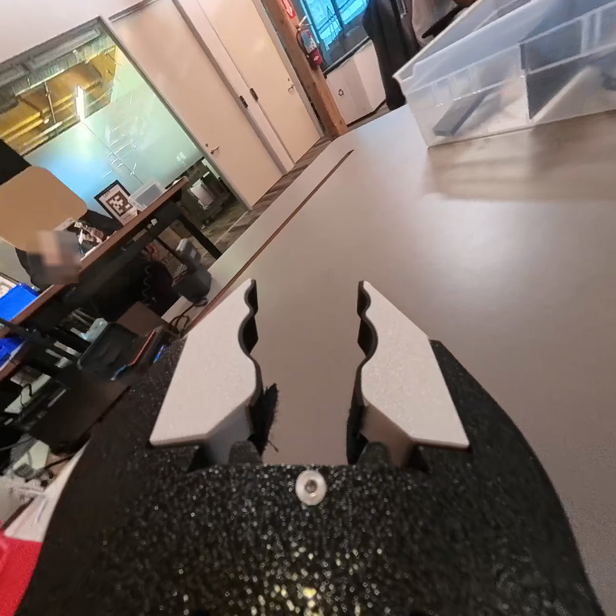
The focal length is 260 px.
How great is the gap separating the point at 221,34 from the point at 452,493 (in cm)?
522.4

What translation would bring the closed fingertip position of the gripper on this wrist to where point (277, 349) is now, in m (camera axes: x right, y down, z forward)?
(-0.032, 0.058, 0.112)

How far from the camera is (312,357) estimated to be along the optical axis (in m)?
0.23

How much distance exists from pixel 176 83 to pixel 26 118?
164.7 cm

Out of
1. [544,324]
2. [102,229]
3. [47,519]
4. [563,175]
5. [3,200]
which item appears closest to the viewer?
[544,324]

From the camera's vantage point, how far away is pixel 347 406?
0.18 m

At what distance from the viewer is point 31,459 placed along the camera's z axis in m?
0.41

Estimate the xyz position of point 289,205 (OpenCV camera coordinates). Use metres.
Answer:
(-0.040, -0.229, 0.575)

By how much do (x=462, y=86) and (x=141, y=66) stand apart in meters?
4.23

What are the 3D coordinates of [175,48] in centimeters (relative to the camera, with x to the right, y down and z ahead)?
(-164.5, -322.8, 322.1)

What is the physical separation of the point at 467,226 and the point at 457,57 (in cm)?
19.3

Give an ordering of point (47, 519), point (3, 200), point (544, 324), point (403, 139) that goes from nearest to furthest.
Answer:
point (544, 324) < point (47, 519) < point (403, 139) < point (3, 200)

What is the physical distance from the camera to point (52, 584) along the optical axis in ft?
0.14

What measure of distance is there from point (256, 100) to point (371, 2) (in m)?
2.99

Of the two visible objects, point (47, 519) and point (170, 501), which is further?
point (47, 519)

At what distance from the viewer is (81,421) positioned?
42.5 cm

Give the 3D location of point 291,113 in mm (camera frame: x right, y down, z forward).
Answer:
(-273, -3286, 4357)

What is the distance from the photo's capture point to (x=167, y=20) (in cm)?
313.3

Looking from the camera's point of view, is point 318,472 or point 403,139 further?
point 403,139

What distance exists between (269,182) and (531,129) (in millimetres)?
4531

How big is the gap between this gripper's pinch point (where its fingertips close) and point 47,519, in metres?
0.38

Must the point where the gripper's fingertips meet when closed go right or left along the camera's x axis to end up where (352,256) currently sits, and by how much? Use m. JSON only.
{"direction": "right", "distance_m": 0.051}

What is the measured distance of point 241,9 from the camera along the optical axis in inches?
142.37

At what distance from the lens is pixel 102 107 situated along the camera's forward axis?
2912 mm

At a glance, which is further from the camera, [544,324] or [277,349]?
[277,349]

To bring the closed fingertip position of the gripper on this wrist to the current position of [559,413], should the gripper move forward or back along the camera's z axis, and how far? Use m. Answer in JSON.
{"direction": "back", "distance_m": 0.032}

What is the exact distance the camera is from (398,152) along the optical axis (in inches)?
17.09
